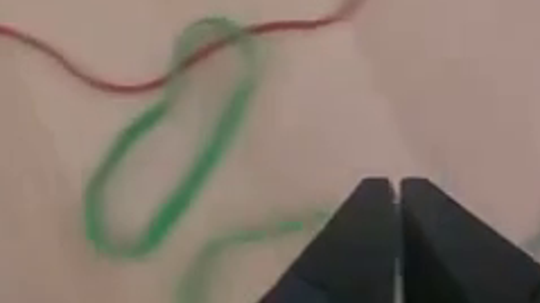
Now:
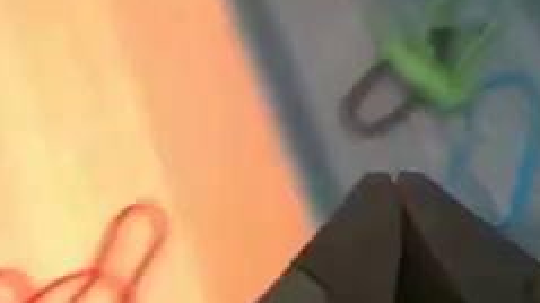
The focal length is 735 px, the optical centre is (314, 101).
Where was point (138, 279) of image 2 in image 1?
out of view
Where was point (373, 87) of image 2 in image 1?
out of view
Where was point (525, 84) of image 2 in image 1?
out of view
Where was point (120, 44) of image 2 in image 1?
out of view
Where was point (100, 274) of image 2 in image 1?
out of view
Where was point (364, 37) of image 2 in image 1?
out of view
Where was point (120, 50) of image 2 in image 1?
out of view
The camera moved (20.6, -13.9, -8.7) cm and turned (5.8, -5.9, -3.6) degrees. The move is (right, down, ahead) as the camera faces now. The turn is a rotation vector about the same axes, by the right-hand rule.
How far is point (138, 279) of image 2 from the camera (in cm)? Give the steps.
Same point in image 1: out of view, so can't triangulate
Depth by eye ≈ 31.9 cm
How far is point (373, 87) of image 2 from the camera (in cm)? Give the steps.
Same point in image 1: out of view, so can't triangulate
Depth by eye ≈ 33.1 cm
